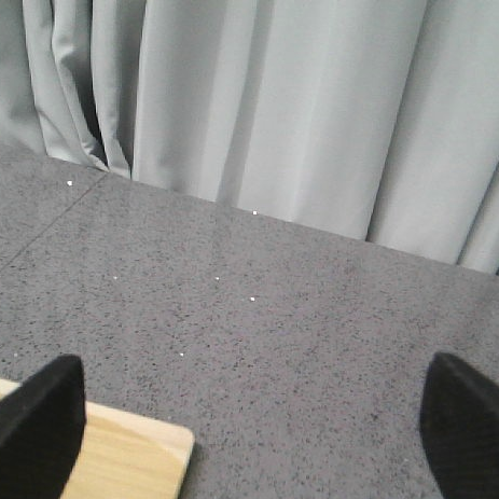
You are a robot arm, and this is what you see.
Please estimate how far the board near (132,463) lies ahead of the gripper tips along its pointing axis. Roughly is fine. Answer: 150 millimeters
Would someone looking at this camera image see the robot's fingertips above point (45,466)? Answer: yes
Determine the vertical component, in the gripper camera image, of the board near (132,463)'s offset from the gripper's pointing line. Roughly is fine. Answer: down: 158 millimeters
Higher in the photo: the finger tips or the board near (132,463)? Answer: the finger tips
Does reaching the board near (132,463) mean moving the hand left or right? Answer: left
